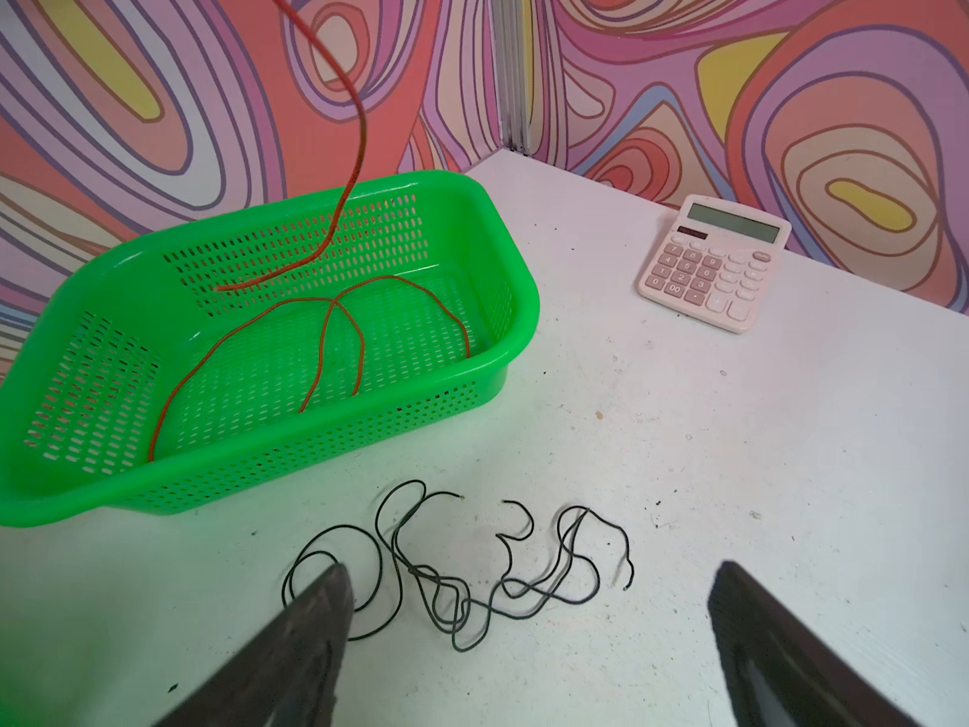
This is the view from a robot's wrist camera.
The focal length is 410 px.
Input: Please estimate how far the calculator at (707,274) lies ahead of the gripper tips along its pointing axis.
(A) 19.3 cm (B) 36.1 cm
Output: B
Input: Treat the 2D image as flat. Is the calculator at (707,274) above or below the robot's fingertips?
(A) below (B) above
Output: B
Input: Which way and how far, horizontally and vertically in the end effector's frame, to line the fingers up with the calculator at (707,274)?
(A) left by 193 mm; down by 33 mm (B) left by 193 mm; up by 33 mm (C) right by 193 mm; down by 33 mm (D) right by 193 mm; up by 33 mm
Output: C
